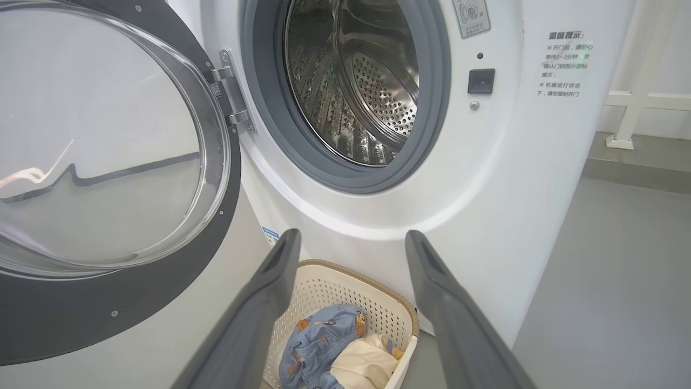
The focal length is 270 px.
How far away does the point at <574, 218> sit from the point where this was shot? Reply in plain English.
Approximately 73.9cm.
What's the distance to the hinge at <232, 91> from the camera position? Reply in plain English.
About 47.1cm from the camera.
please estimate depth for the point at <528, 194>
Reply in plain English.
Looks like 26.5cm.
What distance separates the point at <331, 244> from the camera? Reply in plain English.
53.9cm from the camera.
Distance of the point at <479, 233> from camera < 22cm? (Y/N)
N
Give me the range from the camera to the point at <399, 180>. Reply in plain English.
The point at <399, 180> sits about 37.6cm away.
